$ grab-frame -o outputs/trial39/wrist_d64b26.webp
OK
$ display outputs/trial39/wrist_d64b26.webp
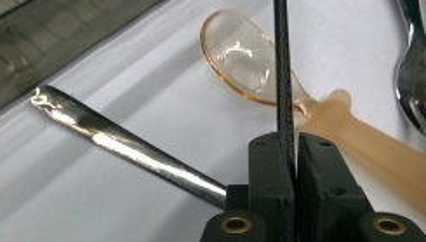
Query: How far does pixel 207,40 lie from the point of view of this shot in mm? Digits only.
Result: 157
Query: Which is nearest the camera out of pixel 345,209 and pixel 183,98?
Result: pixel 345,209
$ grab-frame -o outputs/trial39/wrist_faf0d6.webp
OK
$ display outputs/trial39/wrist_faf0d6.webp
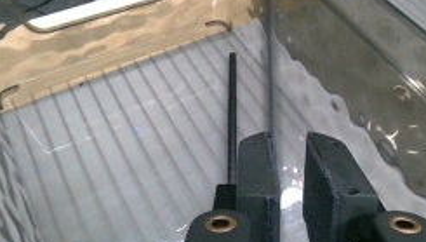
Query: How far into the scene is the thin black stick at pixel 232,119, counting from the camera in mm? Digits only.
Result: 217
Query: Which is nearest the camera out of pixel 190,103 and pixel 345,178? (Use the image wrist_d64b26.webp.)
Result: pixel 345,178
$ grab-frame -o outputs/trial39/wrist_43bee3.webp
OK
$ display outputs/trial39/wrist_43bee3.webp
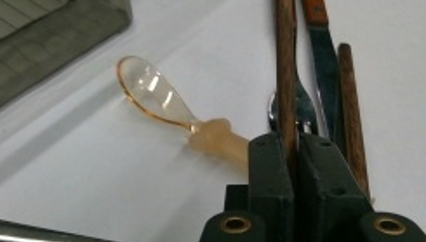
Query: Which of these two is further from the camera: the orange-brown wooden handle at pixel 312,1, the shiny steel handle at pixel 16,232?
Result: orange-brown wooden handle
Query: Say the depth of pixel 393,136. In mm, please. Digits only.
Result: 184
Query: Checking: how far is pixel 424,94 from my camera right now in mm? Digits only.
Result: 203
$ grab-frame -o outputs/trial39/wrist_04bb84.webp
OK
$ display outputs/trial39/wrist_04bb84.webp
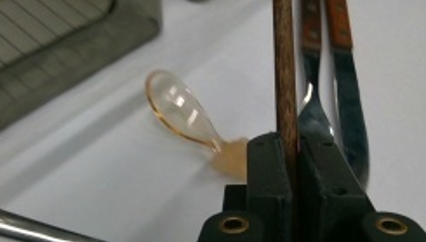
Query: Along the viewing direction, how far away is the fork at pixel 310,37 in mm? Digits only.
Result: 228
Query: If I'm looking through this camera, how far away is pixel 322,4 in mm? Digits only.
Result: 258
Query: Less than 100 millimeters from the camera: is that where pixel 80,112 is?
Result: no
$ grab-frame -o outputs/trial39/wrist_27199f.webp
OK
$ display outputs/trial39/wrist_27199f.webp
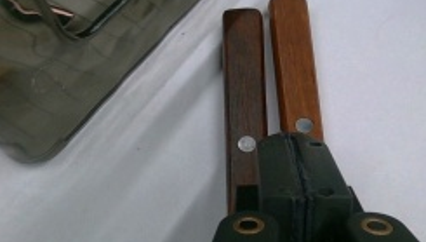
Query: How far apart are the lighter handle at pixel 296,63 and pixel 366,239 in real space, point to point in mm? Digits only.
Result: 92
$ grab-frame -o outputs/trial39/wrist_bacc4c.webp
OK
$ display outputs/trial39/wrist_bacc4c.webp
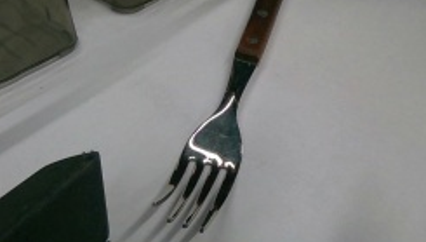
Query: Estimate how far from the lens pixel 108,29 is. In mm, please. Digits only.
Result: 216
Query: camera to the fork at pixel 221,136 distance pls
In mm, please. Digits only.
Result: 167
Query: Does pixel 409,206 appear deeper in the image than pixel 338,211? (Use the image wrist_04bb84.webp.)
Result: yes
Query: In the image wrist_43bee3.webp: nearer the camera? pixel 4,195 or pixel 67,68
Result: pixel 4,195
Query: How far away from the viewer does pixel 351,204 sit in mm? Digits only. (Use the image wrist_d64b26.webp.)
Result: 71
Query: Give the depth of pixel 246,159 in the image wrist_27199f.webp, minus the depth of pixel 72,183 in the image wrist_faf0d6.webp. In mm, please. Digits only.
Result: -82
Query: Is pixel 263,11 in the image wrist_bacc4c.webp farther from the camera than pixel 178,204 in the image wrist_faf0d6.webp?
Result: yes
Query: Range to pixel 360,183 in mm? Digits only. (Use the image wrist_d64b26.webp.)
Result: 124
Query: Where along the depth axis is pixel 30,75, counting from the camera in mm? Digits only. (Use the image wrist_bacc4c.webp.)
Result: 188
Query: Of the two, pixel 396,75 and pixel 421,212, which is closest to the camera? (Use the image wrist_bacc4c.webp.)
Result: pixel 421,212
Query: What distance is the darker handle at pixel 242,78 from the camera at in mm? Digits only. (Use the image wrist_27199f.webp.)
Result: 138
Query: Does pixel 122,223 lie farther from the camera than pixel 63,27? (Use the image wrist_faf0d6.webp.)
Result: no
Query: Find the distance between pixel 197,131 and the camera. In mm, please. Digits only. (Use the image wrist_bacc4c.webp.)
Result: 170
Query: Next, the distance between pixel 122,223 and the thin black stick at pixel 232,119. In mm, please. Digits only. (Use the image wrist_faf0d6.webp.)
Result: 81
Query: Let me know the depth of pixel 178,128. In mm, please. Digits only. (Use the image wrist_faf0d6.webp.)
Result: 215
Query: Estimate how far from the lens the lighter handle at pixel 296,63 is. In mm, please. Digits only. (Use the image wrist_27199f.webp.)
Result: 141
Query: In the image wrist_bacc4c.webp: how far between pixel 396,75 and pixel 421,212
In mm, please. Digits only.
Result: 89
